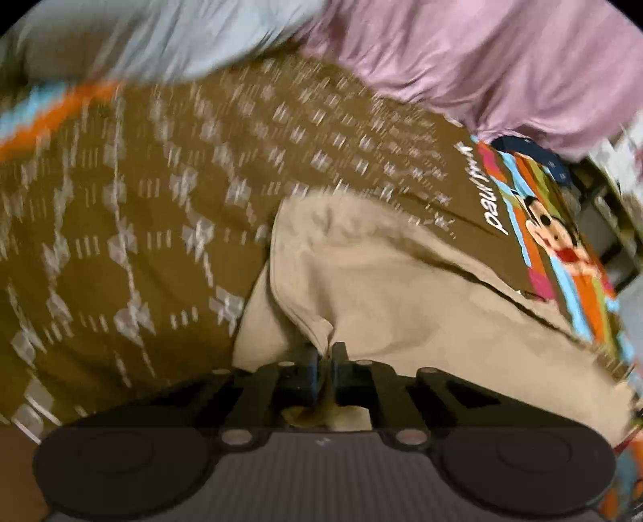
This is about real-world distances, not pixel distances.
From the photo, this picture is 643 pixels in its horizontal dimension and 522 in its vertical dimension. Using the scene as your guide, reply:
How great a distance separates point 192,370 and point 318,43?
4.108 feet

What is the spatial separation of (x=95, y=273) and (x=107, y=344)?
6.3 cm

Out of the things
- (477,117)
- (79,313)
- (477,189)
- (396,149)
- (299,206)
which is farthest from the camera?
(477,117)

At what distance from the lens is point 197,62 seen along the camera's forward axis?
409 mm

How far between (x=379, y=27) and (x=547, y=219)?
2.879 feet

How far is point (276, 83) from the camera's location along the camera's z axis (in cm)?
51.4

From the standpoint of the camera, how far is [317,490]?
4.3cm

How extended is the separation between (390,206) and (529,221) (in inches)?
21.23

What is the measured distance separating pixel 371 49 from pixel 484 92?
56.5cm

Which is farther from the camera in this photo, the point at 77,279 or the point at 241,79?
the point at 241,79

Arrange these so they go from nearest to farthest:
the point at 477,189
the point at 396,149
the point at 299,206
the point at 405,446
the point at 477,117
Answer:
1. the point at 405,446
2. the point at 299,206
3. the point at 396,149
4. the point at 477,189
5. the point at 477,117

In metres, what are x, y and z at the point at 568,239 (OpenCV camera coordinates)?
(0.739, -0.117, 0.670)

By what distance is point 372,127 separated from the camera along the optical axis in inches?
21.79

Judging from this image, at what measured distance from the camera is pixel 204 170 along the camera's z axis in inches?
11.51

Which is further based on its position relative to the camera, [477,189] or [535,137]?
[535,137]

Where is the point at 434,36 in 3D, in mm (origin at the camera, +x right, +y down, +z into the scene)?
(369, -814, 699)

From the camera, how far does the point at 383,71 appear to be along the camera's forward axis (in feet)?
2.520

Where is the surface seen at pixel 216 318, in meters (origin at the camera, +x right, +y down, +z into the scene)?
(-0.078, 0.029, 0.205)

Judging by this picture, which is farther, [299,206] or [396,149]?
[396,149]

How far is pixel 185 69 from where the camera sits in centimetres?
40.0

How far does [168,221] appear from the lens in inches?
9.15

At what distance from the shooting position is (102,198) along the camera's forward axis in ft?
0.702

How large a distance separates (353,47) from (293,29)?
0.428 metres
